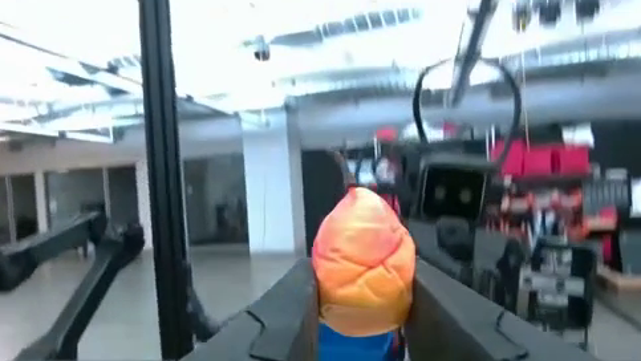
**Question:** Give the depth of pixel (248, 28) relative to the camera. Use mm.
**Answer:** 4139 mm

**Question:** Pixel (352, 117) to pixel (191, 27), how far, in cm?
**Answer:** 201.7 cm

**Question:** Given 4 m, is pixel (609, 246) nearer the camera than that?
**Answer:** yes

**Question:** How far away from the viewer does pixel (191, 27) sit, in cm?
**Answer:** 405.0 cm

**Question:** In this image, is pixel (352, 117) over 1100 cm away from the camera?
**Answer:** no

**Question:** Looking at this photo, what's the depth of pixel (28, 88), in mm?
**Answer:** 4877 mm

